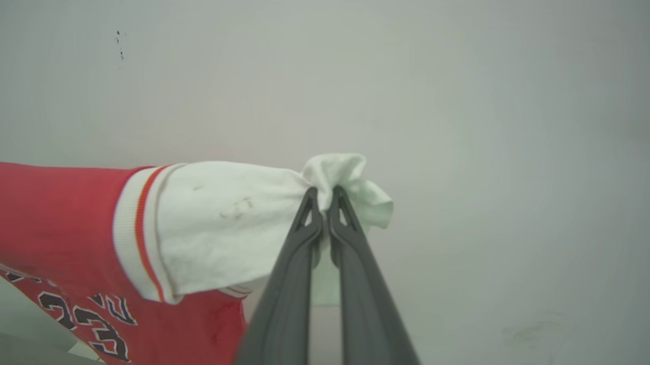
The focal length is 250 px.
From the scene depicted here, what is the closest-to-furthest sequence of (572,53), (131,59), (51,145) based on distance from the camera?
(572,53), (131,59), (51,145)

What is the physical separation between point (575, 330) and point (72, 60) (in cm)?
92.8

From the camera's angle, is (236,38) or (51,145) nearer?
(236,38)

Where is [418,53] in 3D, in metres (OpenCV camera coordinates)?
(0.114, -0.152, 0.293)

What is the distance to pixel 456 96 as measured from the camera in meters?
0.306

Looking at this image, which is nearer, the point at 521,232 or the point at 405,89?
the point at 405,89

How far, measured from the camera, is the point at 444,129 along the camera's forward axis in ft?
1.053

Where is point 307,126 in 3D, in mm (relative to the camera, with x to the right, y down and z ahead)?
(-21, -72, 333)

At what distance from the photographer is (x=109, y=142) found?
0.365 metres

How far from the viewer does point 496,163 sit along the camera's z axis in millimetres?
330

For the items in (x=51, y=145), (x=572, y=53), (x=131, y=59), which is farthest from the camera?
(x=51, y=145)

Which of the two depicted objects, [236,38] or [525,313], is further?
[525,313]

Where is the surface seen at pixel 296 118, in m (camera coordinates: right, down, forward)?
(-0.037, -0.082, 0.331)

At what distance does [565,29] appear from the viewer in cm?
25.6

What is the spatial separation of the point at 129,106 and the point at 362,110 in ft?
1.078

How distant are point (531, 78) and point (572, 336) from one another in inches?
18.91

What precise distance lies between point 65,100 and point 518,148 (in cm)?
65.0

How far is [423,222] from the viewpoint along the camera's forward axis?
0.366m

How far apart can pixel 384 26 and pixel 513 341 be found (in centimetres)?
56.9

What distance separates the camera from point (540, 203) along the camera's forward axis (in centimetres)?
34.3

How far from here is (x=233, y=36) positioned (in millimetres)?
295

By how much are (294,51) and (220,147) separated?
167 mm

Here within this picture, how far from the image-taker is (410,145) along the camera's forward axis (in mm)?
331
